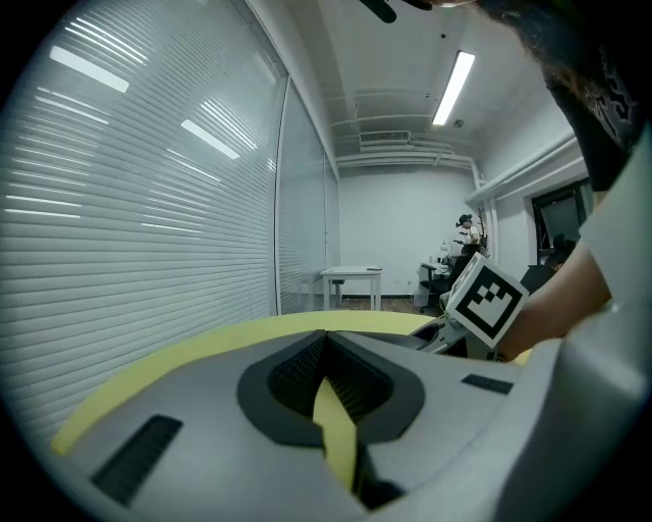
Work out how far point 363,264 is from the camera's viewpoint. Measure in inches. 111.2 inches
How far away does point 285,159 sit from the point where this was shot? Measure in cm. 85.4 centimetres
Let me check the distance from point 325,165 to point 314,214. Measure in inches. 35.5 inches
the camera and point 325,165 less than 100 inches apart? yes
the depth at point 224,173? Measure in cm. 44.3 centimetres
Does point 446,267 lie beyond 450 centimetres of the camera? no
